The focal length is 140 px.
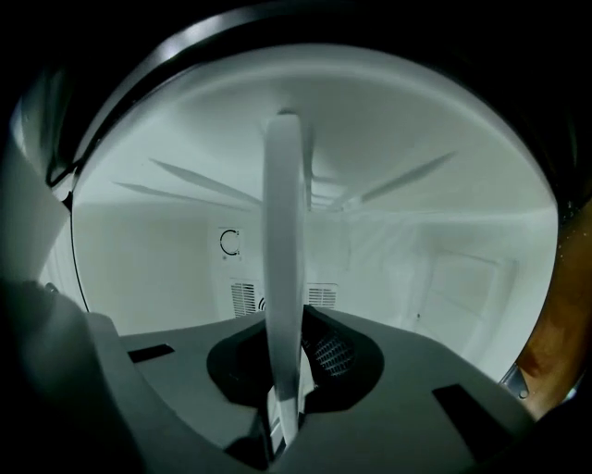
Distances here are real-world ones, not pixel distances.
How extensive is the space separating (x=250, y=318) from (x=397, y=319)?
294 millimetres

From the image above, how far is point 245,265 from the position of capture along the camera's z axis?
0.235 metres

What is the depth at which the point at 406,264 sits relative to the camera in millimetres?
213

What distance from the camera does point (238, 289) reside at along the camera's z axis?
240 mm

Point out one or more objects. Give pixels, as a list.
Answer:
- shelf [285,249]

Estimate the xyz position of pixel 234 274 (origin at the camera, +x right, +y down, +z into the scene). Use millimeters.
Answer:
(-115, 69, 238)

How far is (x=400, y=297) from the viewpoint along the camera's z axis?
0.714 ft

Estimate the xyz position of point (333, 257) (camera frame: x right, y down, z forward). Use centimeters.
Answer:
(6.0, 3.6, 22.8)

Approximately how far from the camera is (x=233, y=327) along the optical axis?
6.8 cm

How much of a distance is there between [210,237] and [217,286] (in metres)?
0.097

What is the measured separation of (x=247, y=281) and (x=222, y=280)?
2.07 inches

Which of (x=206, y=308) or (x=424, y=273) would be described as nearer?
(x=424, y=273)

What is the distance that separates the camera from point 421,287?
0.192 m

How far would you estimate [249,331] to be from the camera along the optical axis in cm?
6.4

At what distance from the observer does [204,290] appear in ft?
0.766

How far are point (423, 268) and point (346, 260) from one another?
14.3 cm
